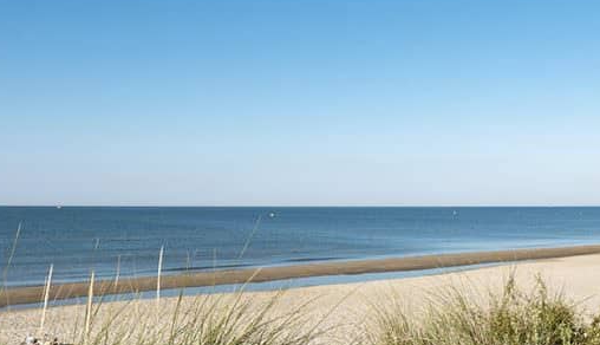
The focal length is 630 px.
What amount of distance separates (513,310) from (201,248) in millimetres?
34968

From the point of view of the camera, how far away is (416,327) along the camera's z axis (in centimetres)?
559

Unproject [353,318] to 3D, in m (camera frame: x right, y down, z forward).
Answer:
(1.21, 3.27, 13.77)

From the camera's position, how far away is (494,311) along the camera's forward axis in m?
5.47

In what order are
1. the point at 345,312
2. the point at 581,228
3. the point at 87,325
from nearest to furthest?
the point at 87,325 < the point at 345,312 < the point at 581,228

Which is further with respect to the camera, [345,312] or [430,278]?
[430,278]

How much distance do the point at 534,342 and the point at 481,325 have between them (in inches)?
20.1

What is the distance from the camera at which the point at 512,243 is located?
45878 mm

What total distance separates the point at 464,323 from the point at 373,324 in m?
1.14

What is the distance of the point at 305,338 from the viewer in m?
3.70

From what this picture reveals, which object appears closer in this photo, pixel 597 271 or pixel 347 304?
pixel 347 304

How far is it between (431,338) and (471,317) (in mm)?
450

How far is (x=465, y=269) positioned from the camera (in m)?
25.2

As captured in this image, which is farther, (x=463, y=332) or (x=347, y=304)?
(x=347, y=304)

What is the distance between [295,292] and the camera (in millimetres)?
19504

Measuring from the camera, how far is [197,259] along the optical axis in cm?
3295

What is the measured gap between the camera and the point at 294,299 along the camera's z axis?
17.8m

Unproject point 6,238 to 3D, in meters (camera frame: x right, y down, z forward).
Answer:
(-24.23, 5.56, 53.93)

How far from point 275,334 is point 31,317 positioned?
13737 mm

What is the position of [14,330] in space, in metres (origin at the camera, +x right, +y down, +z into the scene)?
(-5.74, 3.21, 13.03)

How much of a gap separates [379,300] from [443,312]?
29.6 inches

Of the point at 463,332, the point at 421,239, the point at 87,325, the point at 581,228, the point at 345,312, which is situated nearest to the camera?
the point at 87,325

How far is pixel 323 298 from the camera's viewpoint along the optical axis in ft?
57.9
